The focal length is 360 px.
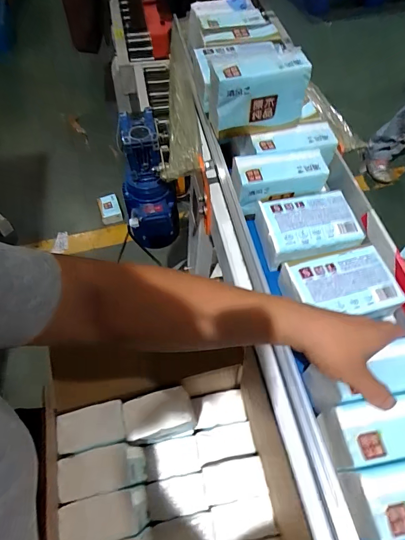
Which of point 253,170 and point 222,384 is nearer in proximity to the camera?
point 253,170

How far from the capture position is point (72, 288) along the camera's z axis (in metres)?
0.298

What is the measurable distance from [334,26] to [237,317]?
2651 mm

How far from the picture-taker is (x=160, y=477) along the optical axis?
545 millimetres

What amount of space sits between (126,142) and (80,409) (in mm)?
532

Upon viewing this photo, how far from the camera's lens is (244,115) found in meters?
0.472

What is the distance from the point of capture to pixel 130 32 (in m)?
1.489

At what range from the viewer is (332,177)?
0.522 metres

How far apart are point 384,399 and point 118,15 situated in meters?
2.002

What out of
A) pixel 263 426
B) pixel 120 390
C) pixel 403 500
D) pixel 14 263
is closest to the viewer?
pixel 14 263

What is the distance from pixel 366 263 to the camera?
1.431 feet

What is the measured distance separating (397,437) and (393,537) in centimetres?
7.1

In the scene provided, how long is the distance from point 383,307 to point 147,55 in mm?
1373

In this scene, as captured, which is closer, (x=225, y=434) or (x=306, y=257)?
(x=306, y=257)

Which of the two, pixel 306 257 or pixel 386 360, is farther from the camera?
pixel 306 257

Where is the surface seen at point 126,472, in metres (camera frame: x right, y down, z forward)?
(-0.093, 0.250, 0.450)

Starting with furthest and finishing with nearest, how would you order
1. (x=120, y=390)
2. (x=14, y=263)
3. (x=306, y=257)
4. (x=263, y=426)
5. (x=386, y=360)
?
(x=263, y=426) > (x=120, y=390) > (x=306, y=257) > (x=386, y=360) > (x=14, y=263)

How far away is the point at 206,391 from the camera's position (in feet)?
1.942

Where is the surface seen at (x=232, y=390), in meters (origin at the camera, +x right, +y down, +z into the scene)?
(0.050, 0.201, 0.601)

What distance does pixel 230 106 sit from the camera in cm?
45.6

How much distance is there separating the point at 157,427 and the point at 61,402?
0.136 m

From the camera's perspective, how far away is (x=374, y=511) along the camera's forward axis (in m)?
0.281

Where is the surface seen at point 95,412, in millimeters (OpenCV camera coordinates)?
(-143, 191, 486)
